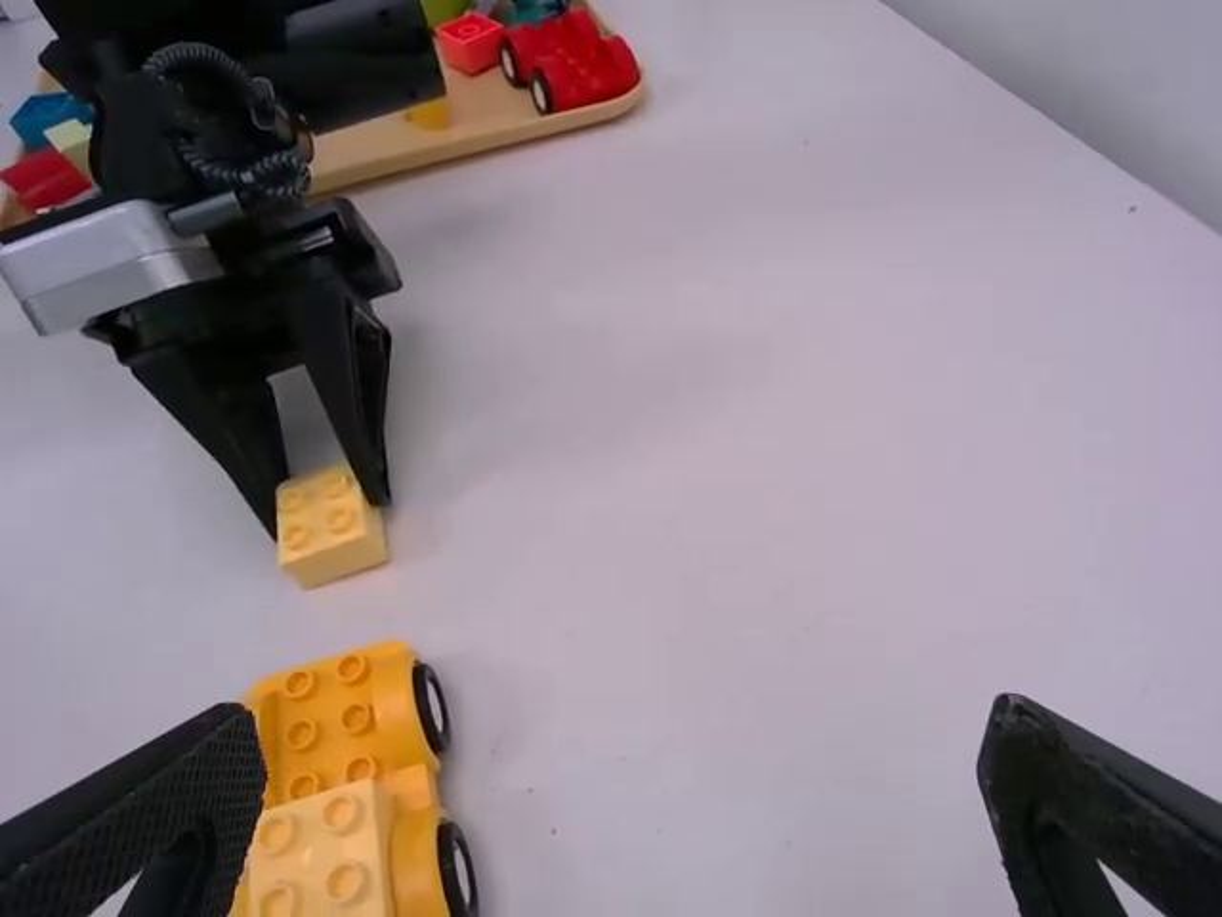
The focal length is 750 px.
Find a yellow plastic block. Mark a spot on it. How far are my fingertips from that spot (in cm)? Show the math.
Where the fingertips would meet: pixel (618, 742), depth ≈ 9.5 cm
Yellow plastic block: pixel (329, 533), depth ≈ 26.3 cm
Ahead = object depth - fingertip depth = 26.3 - 9.5 = 16.8 cm
Right of the fingertips ≈ -10.1 cm
Down from the fingertips ≈ -1.1 cm
Straight-line distance = √(ahead² + right² + down²) = √(16.8² + (-10.1)² + (-1.1)²) = 19.6 cm
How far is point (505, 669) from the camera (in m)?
0.248
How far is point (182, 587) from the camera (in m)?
0.277
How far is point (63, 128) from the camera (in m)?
0.420
